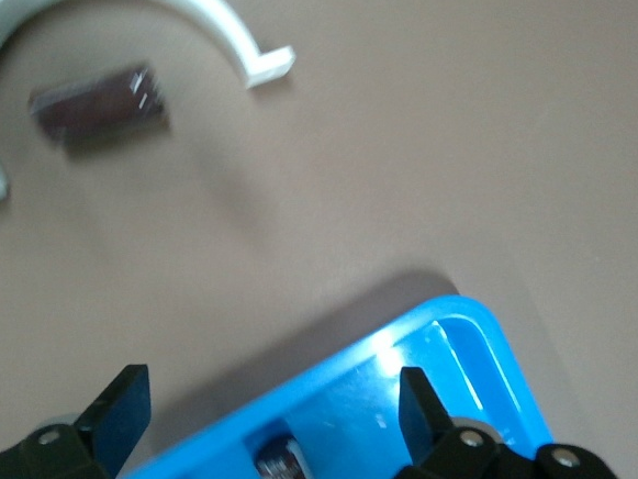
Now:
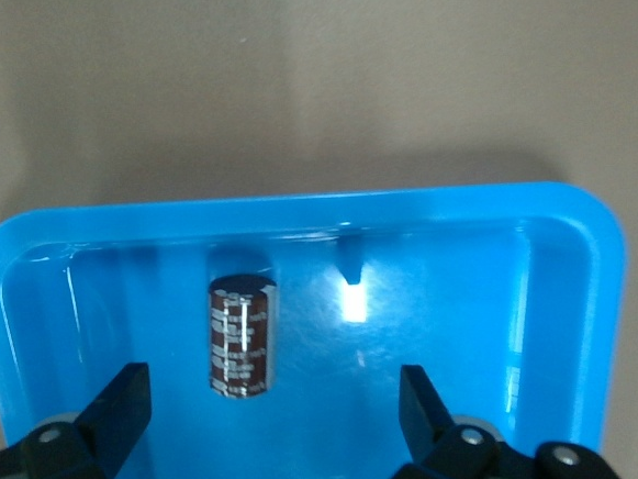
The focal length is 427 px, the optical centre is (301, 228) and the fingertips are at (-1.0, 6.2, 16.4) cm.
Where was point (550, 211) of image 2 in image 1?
[446, 313]
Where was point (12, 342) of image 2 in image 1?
out of view
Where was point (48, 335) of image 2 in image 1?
out of view
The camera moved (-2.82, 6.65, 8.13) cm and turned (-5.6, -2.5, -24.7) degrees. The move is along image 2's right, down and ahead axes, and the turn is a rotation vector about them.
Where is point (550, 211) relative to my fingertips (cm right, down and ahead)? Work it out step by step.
In image 1: (446, 313)
Lens distortion: small
Without the rotation = (446, 313) rotated by (5.6, 2.5, 24.7) degrees = (423, 328)
Parallax in x = 423 - 550 = -127 px
Pixels from centre = 423 - 301 = 122 px
Depth = (focal length * move right - pixels from centre * move ahead) / parallax = (427 * (-2.82) - 122 * 8.13) / (-127) = (-1204.14 - 991.86) / (-127) = -2196 / (-127) = 17.3 cm
Right of the camera ~ 10.3 cm
Down from the camera ~ -0.7 cm
From the fingertips = (right, down, depth) - fingertips = (10.3, -0.7, 17.3) - (-1.0, 6.2, 16.4) = (11.3, -6.9, 0.9) cm
Between the fingers? no
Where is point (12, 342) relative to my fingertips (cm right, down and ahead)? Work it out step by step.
In image 1: out of view, so can't triangulate
Depth by eye ~ 17.3 cm
Right of the camera = (x - centre x) * depth / focal length = (12 - 301) * 17.3 / 427 = -11.7 cm
Down from the camera = (y - centre y) * depth / focal length = (342 - 228) * 17.3 / 427 = 4.6 cm
From the fingertips = (right, down, depth) - fingertips = (-11.7, 4.6, 17.3) - (-1.0, 6.2, 16.4) = (-10.7, -1.6, 0.9) cm
Between the fingers? no
